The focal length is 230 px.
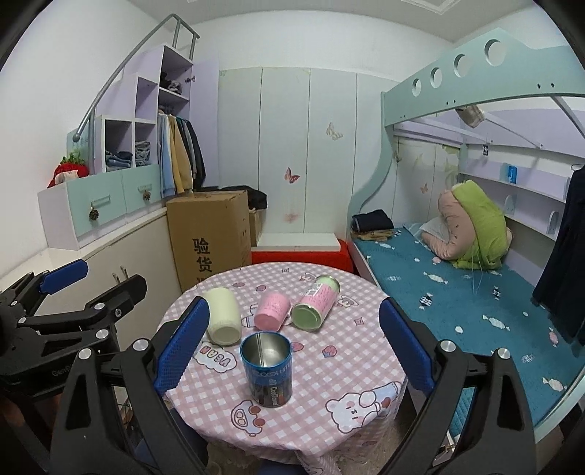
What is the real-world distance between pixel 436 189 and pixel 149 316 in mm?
2468

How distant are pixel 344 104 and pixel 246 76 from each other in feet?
2.811

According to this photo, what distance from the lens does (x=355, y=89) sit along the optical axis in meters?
1.557

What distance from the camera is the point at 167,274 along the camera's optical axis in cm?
123.7

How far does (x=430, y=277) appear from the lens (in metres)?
1.138

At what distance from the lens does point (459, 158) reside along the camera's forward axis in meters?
1.668

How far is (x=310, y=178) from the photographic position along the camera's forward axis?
1.831m

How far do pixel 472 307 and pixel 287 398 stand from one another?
3.490ft

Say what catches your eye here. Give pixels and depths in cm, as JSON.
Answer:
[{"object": "cardboard box", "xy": [208, 234], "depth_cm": 123.1}, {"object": "blue cup", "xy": [267, 368], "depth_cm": 23.4}, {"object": "pale green cup", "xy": [222, 315], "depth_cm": 38.6}]

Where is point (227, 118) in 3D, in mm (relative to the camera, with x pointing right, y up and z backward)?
(-544, 1004, -1651)

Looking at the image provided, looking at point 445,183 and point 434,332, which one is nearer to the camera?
point 434,332

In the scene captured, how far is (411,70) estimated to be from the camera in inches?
57.04

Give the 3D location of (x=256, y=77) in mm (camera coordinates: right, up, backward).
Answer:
(-299, 1343, -1530)

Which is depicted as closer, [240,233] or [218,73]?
[240,233]

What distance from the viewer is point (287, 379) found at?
25.8cm

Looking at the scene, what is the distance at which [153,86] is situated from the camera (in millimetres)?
1032

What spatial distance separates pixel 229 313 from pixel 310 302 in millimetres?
159

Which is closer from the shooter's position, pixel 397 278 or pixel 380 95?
pixel 397 278
